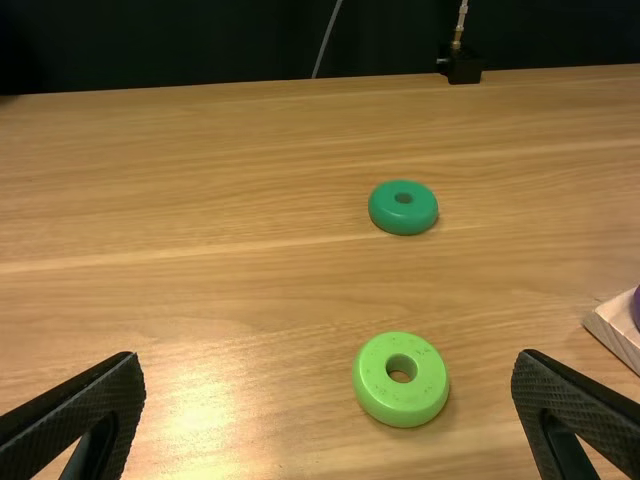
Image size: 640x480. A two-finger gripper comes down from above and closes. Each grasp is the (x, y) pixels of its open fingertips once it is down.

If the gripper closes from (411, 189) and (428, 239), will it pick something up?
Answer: Yes

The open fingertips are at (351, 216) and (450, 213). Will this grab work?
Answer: Yes

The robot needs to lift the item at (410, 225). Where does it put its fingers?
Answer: [[355, 205], [449, 219]]

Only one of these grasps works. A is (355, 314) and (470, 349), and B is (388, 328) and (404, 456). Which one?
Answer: B

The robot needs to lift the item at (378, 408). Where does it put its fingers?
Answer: [[335, 364], [463, 406]]

